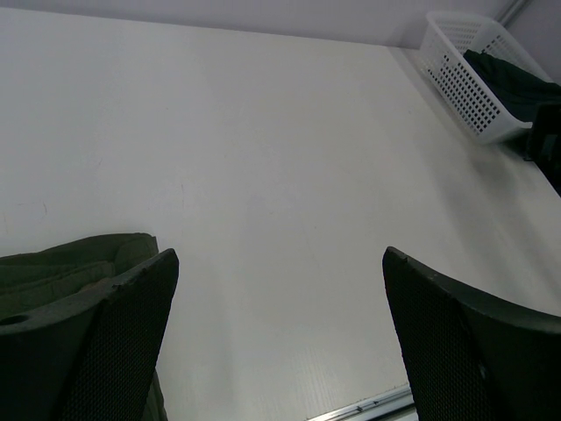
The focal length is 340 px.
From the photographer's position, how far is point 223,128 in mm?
559

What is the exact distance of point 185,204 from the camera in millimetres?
472

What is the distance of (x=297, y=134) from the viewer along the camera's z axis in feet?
1.970

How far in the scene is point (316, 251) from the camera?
0.495 metres

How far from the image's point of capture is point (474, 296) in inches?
3.55

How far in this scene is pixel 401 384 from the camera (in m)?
0.436

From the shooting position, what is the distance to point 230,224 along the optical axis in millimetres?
476

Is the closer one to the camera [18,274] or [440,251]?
[18,274]

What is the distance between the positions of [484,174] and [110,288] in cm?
76.9

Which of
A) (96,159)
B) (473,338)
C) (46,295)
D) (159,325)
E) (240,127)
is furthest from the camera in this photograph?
(240,127)

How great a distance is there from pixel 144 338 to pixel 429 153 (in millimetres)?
680

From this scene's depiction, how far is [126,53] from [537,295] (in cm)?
82.3

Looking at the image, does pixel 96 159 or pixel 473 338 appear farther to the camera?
pixel 96 159

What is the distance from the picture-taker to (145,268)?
11.7 centimetres

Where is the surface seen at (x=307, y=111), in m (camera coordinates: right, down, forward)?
(0.046, -0.192, 0.636)

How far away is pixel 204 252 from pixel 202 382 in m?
0.155

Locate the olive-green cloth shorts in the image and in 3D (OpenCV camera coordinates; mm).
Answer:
(61, 267), at (-239, 58, 365)

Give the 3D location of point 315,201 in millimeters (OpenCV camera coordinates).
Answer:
(51, -20, 538)
